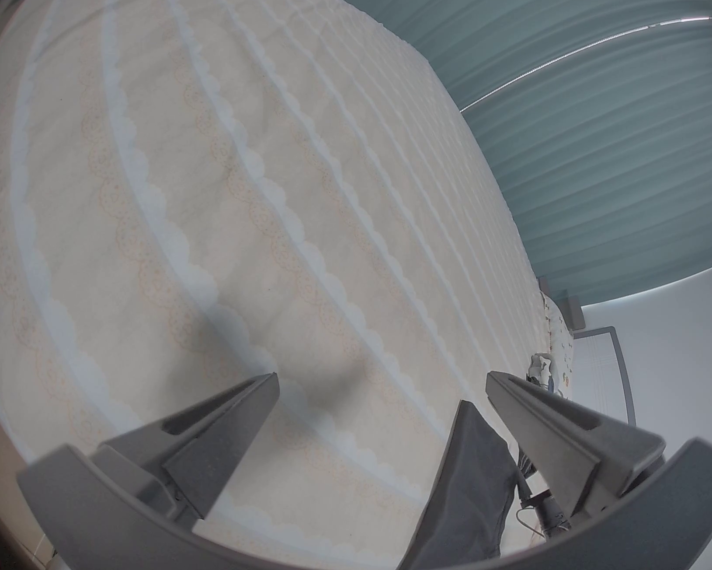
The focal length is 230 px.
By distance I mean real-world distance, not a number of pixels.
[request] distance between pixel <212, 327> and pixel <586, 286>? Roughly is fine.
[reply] 84 inches
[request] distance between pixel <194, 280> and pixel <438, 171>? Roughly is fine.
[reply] 17 inches
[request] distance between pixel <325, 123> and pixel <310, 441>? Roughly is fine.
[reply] 11 inches
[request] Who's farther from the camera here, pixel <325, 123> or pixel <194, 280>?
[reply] Pixel <325, 123>
